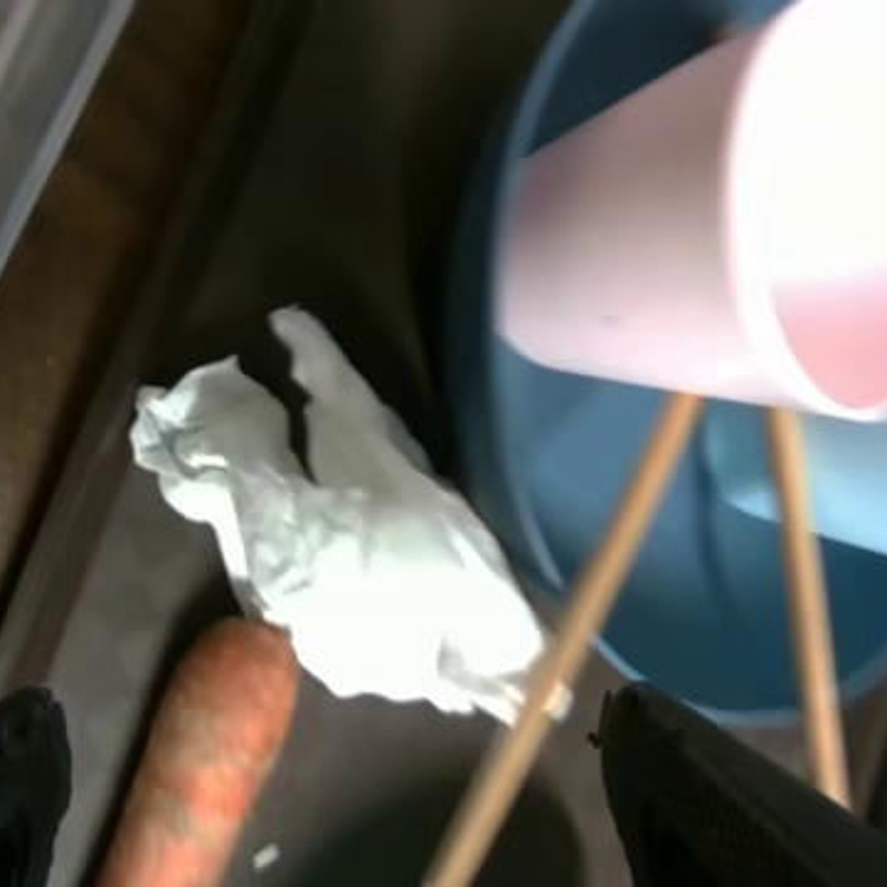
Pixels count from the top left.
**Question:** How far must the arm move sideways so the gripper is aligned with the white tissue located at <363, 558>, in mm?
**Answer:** right by 8

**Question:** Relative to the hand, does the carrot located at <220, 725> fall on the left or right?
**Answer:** left

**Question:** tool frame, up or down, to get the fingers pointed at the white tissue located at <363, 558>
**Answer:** down

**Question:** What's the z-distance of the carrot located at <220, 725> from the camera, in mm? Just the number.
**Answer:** 161

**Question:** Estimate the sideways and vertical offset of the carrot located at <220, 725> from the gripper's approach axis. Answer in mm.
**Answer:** left by 21, then down by 49

